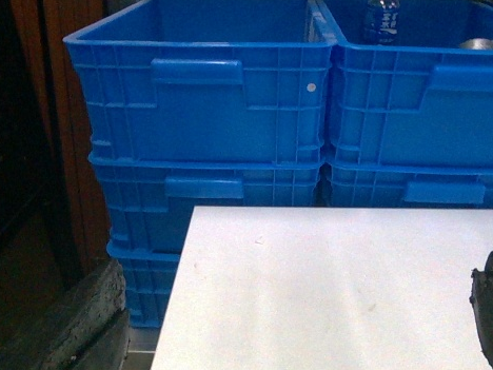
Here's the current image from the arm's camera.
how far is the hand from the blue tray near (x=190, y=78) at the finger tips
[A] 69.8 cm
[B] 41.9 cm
[B]

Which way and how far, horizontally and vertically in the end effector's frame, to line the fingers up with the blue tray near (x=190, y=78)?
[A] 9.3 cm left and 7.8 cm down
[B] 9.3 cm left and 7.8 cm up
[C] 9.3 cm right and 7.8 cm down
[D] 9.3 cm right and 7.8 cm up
[A]

